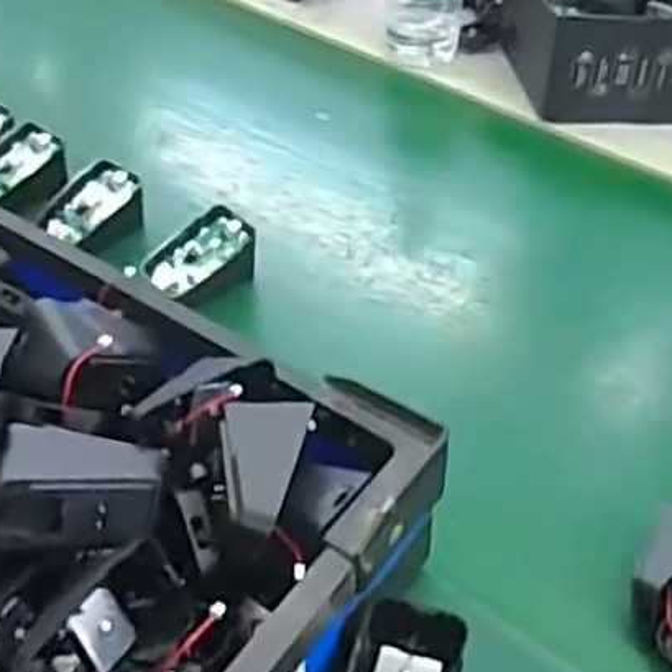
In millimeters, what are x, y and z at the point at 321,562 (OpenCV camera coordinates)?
(-5, 88, 371)

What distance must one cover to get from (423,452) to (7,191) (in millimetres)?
407

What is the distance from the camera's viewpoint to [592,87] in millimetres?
738

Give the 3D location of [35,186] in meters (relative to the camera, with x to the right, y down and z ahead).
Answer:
(-0.208, -0.105, 0.680)

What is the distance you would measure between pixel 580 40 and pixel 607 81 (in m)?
0.04

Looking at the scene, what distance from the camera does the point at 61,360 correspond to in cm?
43.7

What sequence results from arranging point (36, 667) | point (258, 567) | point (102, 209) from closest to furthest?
1. point (36, 667)
2. point (258, 567)
3. point (102, 209)

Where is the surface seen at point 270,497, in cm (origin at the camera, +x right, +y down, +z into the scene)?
(-2.6, 6.4, 38.5)

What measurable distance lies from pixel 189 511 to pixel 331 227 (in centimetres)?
30.9

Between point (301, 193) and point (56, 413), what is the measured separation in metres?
0.34

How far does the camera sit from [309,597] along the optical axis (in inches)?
14.30

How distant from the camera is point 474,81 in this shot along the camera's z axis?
0.82 meters

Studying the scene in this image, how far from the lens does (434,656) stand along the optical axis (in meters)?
0.40

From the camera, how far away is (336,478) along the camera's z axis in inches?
16.10

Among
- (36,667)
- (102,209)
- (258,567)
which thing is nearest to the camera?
(36,667)

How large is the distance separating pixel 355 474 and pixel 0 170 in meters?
0.40

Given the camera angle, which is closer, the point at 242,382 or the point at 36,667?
the point at 36,667

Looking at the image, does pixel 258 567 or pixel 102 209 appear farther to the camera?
pixel 102 209

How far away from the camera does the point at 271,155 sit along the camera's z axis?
29.62 inches

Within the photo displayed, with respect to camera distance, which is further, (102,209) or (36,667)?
(102,209)

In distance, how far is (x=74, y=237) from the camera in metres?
0.63

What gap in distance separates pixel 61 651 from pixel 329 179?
1.510ft

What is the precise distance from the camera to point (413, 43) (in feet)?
2.77
